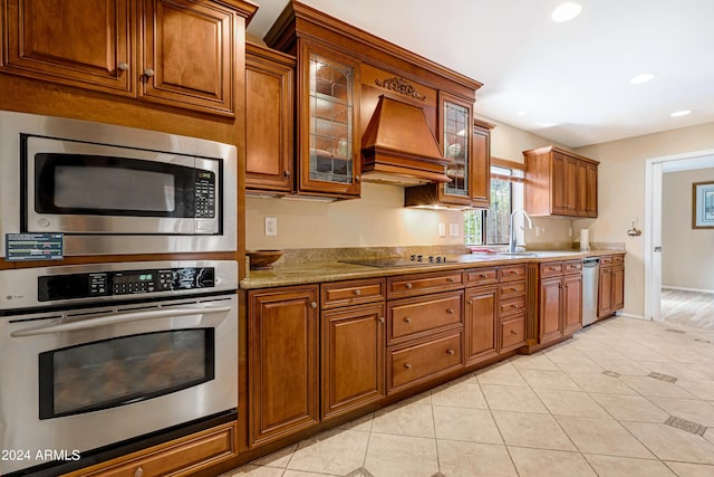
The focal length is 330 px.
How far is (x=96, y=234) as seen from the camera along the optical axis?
1.27 meters

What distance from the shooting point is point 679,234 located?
689 centimetres

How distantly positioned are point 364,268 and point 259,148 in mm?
984

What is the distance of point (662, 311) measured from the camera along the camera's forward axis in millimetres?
5059

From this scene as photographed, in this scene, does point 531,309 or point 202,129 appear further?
point 531,309

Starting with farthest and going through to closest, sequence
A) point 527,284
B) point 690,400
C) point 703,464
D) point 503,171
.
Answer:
point 503,171 → point 527,284 → point 690,400 → point 703,464

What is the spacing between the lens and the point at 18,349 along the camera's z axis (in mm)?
1147

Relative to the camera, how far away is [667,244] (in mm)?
7039

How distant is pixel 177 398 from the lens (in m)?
1.44

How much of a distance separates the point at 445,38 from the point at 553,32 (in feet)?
2.45

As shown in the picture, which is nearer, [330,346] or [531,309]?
[330,346]

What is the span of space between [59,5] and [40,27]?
0.11 metres

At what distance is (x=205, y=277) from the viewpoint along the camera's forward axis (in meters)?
1.49

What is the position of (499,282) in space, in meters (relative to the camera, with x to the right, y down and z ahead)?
(1.24, 0.38, 2.88)

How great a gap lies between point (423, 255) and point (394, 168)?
115 centimetres

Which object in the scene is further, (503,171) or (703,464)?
(503,171)

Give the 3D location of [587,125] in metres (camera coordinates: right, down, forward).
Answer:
(3.01, -1.47, 4.29)

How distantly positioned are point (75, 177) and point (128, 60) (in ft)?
1.74

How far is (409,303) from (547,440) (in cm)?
108

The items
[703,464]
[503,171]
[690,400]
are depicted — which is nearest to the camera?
[703,464]

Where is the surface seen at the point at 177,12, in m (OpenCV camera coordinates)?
(-0.81, -1.01, 1.48)

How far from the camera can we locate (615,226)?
493cm

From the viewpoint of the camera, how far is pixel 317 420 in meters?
1.85
